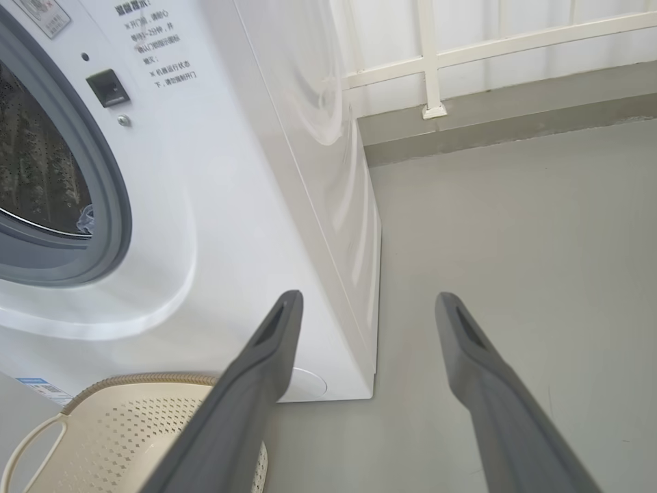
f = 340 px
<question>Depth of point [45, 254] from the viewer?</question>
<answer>40.0 cm</answer>
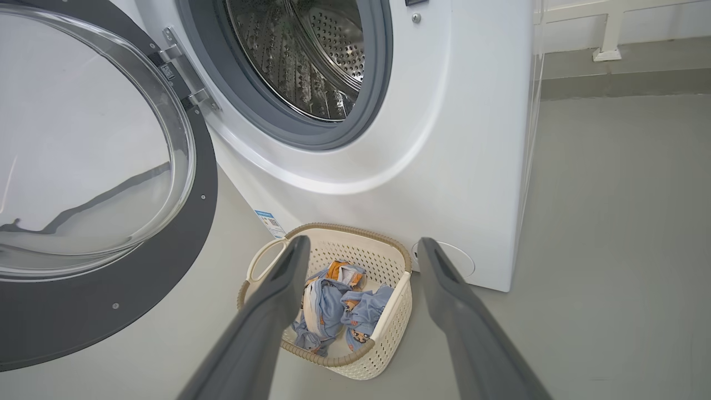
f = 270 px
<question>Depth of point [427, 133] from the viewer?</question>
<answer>30.3 cm</answer>
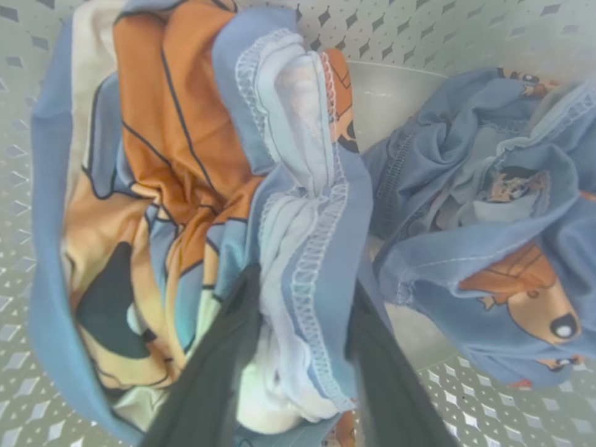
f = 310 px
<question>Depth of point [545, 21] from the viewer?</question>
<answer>9.5 cm</answer>
